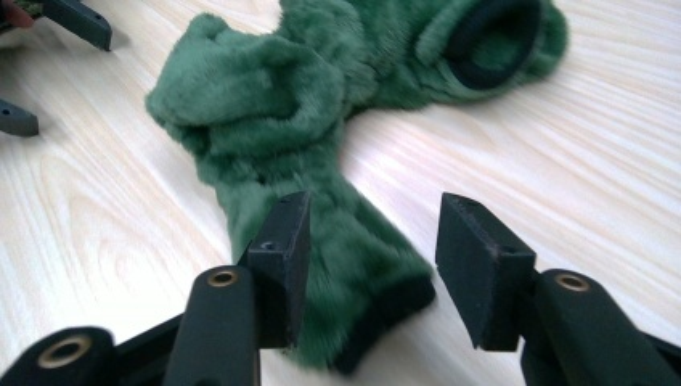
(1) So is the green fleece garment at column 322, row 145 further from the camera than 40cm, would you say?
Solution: no
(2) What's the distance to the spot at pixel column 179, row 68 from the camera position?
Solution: about 15.6cm
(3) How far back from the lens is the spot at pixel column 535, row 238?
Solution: about 15.2cm
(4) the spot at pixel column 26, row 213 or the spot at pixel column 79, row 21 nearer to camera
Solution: the spot at pixel column 26, row 213
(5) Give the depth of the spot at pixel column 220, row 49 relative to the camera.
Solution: about 15.3cm
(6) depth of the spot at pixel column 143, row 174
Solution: about 18.9cm
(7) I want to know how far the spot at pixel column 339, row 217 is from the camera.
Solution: about 14.1cm
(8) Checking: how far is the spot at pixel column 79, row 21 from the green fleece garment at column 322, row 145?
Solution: about 20.5cm
